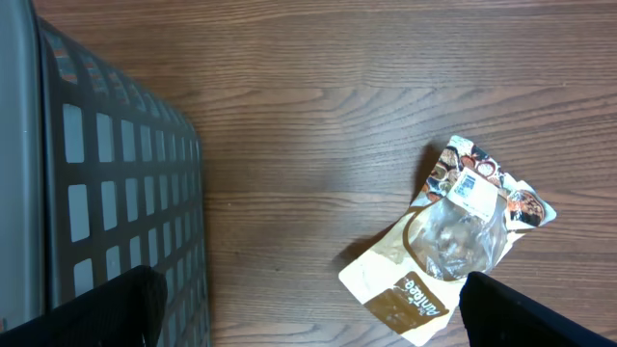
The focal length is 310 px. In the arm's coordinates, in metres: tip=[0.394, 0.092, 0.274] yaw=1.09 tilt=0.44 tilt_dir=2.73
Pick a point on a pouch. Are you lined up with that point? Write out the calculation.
Pouch: pixel (448, 236)
Where the gripper would land: (316, 198)
Offset right in the image ≈ 0.145 m
Offset up in the image ≈ -0.038 m
Image right, in the arm's axes = (cos(yaw), sin(yaw)) = (cos(1.09), sin(1.09)) = (0.462, 0.887)
Image up, in the arm's axes = (-sin(yaw), cos(yaw)) = (-0.887, 0.462)
Move = offset right × image right + offset up × image up = 0.145 × (0.462, 0.887) + (-0.038) × (-0.887, 0.462) = (0.101, 0.111) m
Target = tip + move = (0.394, 0.092) + (0.101, 0.111) = (0.495, 0.203) m
Length of the move = √(0.101² + 0.111²) = 0.150 m
Lined up (within 0.02 m)? 0.150 ≥ 0.02, so no
